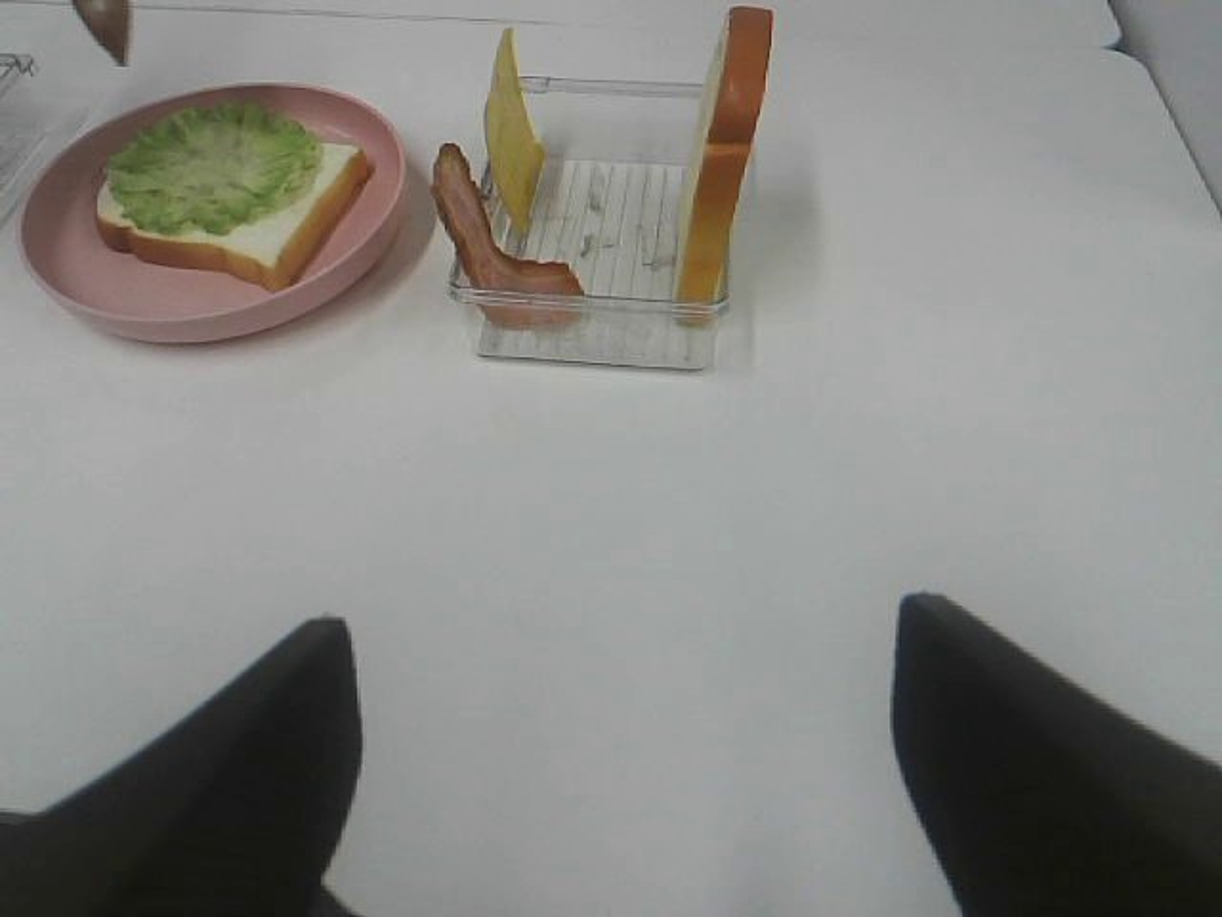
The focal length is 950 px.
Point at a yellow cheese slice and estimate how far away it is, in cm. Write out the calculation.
Position in the image: (516, 151)
Endpoints: (496, 54), (529, 219)
Size in pixels = √((529 − 496)² + (219 − 54)²) = 168 px
Actual size ≈ 9.0 cm
Depth = focal length × actual size / size in pixels = 950 × 9.0 / 168 = 50.9 cm
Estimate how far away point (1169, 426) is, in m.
0.449
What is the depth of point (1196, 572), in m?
0.400
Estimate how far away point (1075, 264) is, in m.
0.522
